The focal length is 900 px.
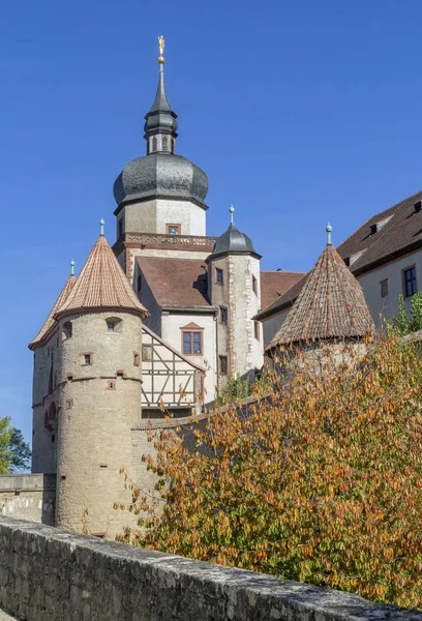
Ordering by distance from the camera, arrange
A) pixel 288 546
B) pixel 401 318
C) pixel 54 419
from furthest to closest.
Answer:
1. pixel 54 419
2. pixel 401 318
3. pixel 288 546

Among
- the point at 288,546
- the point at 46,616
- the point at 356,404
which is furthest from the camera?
the point at 356,404

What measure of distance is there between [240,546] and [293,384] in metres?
3.63

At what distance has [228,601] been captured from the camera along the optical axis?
14.9 feet

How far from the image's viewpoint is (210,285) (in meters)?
47.0

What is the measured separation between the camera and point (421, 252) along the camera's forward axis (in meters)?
29.9

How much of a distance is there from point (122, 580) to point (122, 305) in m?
27.2

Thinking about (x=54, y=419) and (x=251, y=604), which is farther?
(x=54, y=419)

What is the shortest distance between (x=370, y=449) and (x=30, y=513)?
70.0 ft

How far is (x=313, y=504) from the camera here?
12.7 m

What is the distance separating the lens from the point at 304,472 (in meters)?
13.9

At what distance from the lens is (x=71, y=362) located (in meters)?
32.4

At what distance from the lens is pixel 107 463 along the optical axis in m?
30.7

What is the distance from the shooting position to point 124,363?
106ft

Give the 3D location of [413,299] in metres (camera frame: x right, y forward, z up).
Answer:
(6.05, 26.88, 0.32)

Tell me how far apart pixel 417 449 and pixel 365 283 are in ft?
64.5

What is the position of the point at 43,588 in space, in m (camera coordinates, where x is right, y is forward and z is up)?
(-1.32, 7.11, -2.20)

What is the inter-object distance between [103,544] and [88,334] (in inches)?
1037

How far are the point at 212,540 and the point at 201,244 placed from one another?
37806mm

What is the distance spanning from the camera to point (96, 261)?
35094mm

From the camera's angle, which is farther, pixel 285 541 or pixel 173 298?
pixel 173 298

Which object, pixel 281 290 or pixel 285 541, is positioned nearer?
pixel 285 541

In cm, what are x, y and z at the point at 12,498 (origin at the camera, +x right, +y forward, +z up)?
(-730, 3312, -692)
